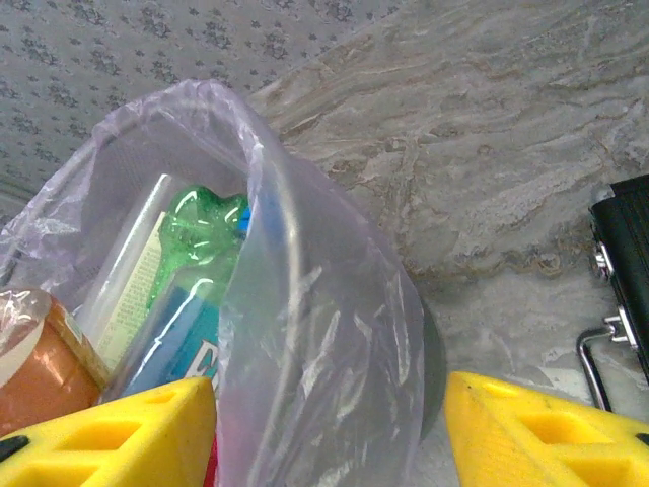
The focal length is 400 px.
If a laser pointer held at the pale label at <137, 289> put its dot on the lavender liner at <305, 355>, in which direction across the image was it shining, left or right?

right

To carry the pale label at <137, 289> over to the lavender liner at <305, 355>, should the arm head toward the right side of the frame?

yes

Suppose the lens is sharp at the distance of the lavender liner at <305, 355>. Is the pale label at <137, 289> blurry from being behind the focus or in front of the focus?

behind the focus

